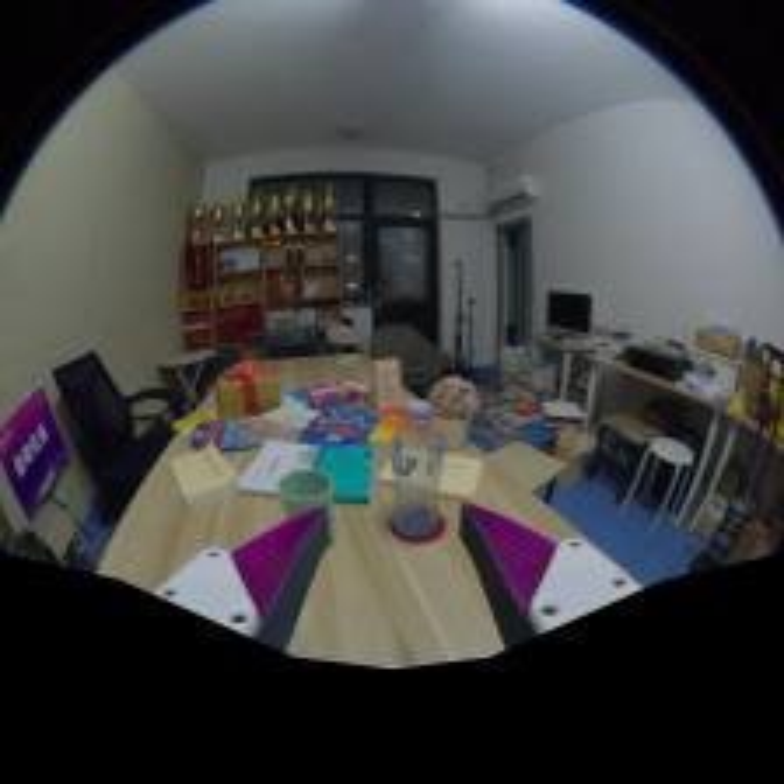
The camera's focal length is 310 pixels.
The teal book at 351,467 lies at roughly 61 cm from the camera.
